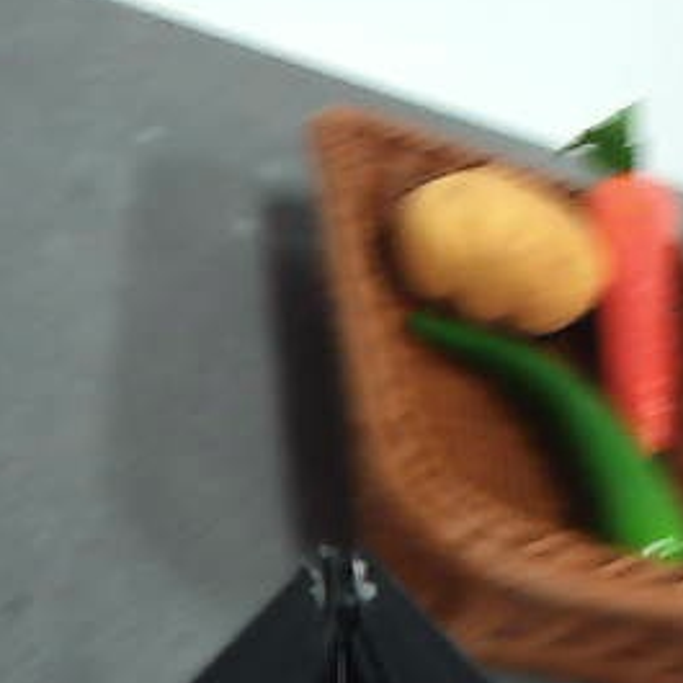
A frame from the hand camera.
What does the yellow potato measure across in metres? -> About 0.065 meters, judging by the image.
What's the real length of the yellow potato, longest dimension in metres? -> Best guess, 0.092 meters.
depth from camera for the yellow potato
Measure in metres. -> I'd say 0.476 meters.
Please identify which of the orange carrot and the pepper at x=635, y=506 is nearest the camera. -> the pepper
